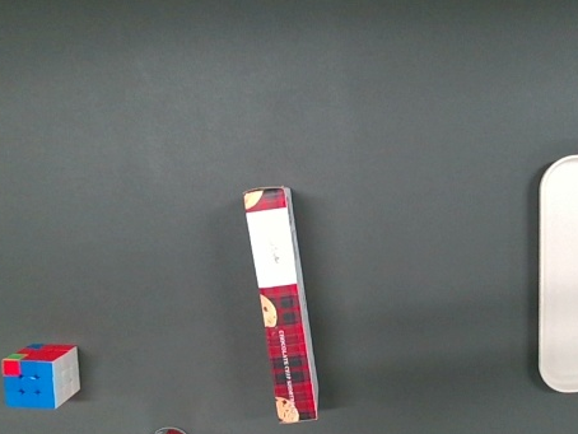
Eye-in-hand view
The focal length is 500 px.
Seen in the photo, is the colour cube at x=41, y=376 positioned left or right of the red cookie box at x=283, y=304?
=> left
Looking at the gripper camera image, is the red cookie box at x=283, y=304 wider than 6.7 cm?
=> nope
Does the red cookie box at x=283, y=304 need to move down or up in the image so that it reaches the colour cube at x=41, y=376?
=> down
